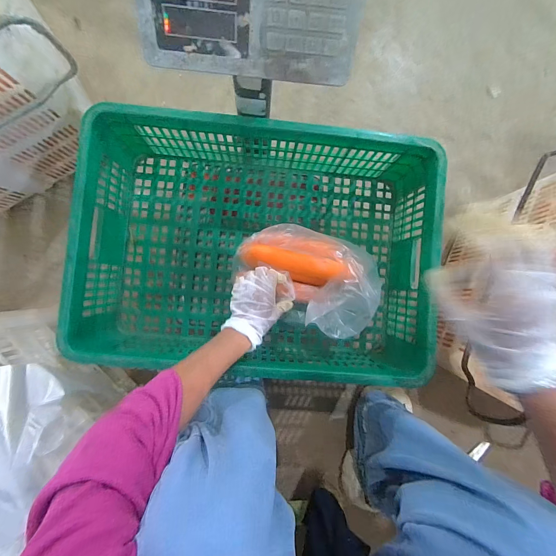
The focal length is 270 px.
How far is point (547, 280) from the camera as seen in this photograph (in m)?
0.24

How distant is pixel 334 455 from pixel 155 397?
0.55 m

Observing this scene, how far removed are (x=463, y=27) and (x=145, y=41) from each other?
90.9 cm

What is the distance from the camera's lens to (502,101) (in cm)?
74.4

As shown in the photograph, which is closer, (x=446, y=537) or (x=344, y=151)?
(x=446, y=537)

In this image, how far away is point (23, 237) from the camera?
638mm

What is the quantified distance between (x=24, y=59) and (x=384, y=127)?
2.415 ft

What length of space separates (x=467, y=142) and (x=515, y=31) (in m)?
0.35

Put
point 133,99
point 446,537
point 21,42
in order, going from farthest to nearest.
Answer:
point 133,99
point 21,42
point 446,537

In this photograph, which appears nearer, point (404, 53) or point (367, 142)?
point (367, 142)

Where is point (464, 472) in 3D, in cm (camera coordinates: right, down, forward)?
(20.4, 21.3, 31.2)

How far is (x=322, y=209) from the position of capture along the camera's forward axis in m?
0.59

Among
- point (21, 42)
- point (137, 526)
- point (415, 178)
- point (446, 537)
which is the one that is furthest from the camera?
point (415, 178)

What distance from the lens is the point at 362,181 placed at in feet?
1.95

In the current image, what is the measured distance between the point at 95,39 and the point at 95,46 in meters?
0.02

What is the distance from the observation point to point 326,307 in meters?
0.42

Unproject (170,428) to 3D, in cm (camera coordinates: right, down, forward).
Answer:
(-11.0, 15.3, 28.1)

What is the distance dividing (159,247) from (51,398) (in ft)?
0.99

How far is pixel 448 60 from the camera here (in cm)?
73.7

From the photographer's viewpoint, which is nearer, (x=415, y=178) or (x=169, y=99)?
(x=415, y=178)

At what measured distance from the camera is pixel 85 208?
429 mm

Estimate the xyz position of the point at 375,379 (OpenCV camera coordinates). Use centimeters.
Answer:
(15.3, 16.0, 44.2)

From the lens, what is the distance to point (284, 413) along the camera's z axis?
0.68 meters
